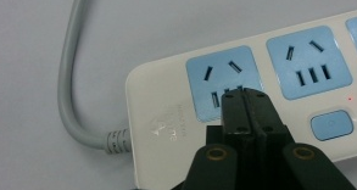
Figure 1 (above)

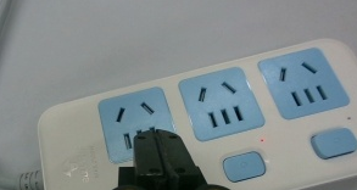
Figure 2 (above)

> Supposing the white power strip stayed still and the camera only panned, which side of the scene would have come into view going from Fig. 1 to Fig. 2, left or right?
right
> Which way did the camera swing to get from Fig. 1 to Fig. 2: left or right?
right
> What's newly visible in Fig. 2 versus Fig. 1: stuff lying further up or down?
up
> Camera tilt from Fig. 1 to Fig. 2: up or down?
up
